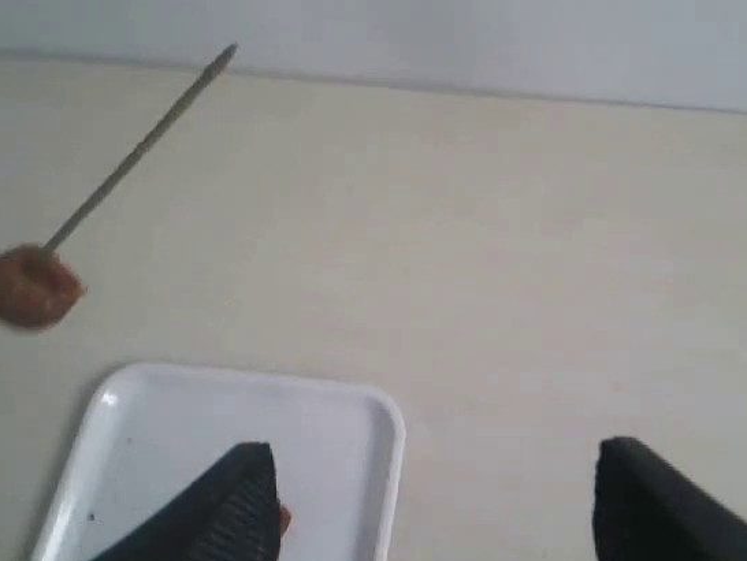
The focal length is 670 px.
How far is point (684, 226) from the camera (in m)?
0.429
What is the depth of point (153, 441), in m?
0.404
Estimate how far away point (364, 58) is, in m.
0.488
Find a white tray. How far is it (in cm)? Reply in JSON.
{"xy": [160, 423], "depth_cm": 40.8}
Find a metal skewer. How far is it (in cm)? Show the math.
Location: (220, 62)
Opposite edges: (47, 251), (236, 44)
Apparent span = √((236 − 47)² + (251 − 44)²) = 280 px
Real span ≈ 20.1 cm
Depth = focal length × real span ÷ apparent span = 670 × 20.1 ÷ 280 = 48.1 cm
